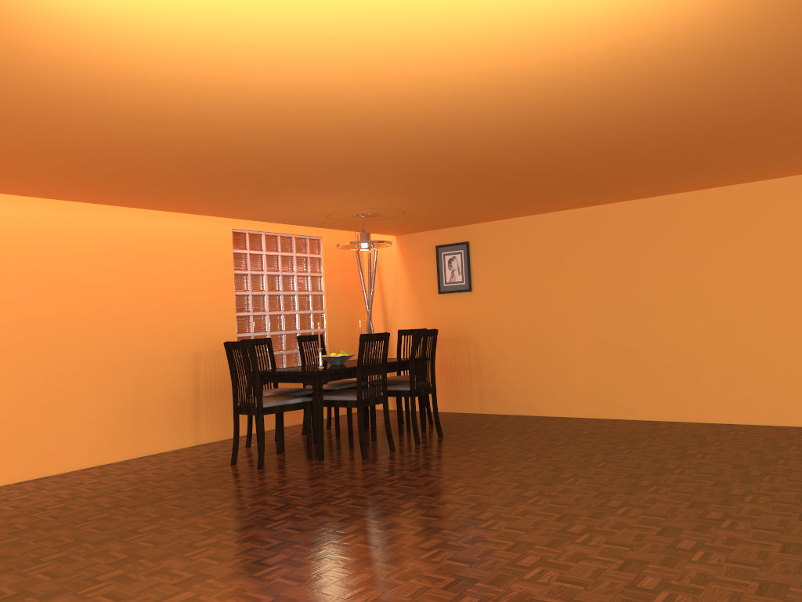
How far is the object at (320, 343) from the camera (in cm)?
485.5
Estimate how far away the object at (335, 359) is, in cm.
510.8
